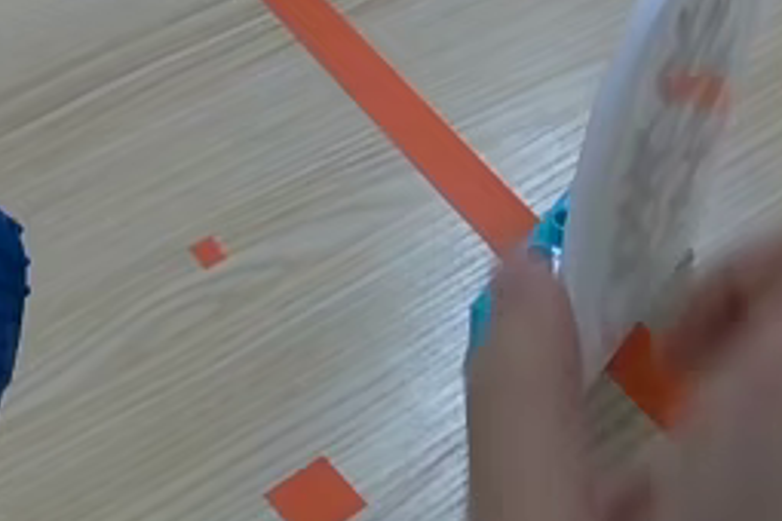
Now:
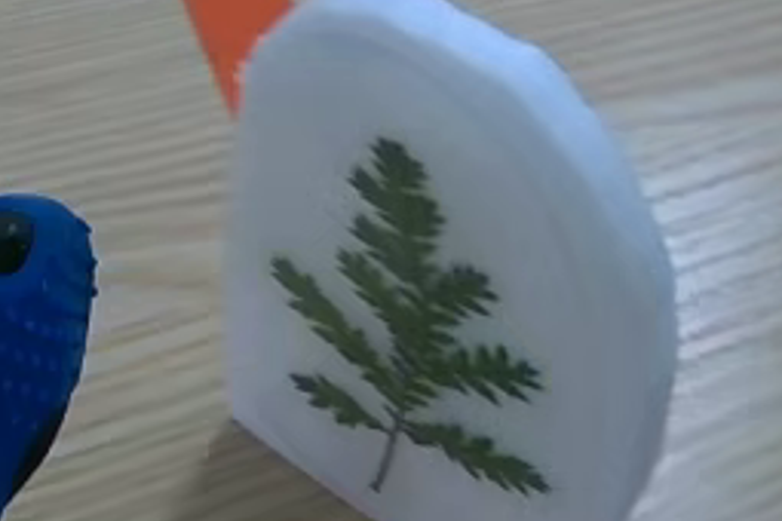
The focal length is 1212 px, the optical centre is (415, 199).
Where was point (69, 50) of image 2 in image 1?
[278, 107]
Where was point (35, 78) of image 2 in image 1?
[268, 124]
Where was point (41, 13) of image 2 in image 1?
[255, 91]
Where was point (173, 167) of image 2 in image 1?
[355, 152]
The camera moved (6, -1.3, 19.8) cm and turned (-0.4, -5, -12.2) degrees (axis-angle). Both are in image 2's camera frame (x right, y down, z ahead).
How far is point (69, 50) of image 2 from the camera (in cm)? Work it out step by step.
Same point in image 1: (278, 107)
Lens distortion: small
With the camera's turn undone = (278, 107) rotated by (0.4, 5, 12.2) degrees = (407, 83)
Parallax in x = 407 - 69 = 338 px
Pixels from centre = 407 - 415 = -8 px
Depth = (focal length × move right - pixels from centre × move ahead) / parallax = (1212 × 6 - (-8) × 19.8) / 338 = (7272 - (-158.4)) / 338 = 7430.4 / 338 = 22.0 cm
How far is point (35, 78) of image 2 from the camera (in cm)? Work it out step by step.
Same point in image 1: (268, 124)
Lens distortion: small
With the camera's turn undone = (268, 124) rotated by (0.4, 5, 12.2) degrees = (394, 98)
Parallax in x = 394 - 35 = 359 px
Pixels from centre = 394 - 415 = -21 px
Depth = (focal length × move right - pixels from centre × move ahead) / parallax = (1212 × 6 - (-21) × 19.8) / 359 = (7272 - (-415.8)) / 359 = 7687.8 / 359 = 21.4 cm
